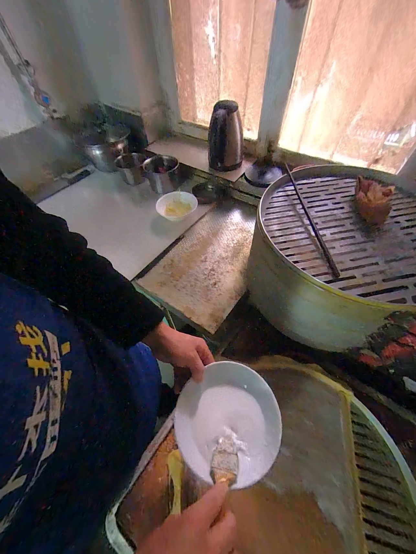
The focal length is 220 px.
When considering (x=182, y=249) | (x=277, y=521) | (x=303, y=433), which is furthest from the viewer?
(x=182, y=249)

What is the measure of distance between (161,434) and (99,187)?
1162mm

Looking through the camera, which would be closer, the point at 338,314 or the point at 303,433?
the point at 338,314

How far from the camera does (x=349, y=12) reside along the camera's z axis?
2.062ft

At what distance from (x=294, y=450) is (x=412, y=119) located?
1.019 meters

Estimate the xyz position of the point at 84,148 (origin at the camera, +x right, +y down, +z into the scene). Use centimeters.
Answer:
(-61.9, -64.7, 108.1)

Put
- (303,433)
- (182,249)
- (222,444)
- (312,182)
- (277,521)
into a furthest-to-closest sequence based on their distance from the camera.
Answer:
(182,249) > (312,182) > (303,433) > (277,521) > (222,444)

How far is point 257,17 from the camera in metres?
0.725

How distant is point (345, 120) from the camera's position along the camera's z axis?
776mm

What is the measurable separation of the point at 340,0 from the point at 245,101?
1.229 ft

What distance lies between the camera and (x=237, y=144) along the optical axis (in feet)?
3.106

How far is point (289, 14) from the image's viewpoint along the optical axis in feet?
2.167

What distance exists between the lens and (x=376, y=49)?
65.6 centimetres

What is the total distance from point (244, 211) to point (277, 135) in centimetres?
36.6

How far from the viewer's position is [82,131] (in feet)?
3.484

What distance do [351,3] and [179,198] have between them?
752mm

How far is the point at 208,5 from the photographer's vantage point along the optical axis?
76.7 cm

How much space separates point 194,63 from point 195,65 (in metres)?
0.010

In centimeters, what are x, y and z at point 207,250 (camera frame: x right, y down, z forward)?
(-0.2, -10.0, 80.7)

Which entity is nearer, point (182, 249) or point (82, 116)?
point (182, 249)

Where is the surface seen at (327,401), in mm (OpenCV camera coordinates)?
(299, 312, 537)

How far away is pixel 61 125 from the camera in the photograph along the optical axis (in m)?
1.048
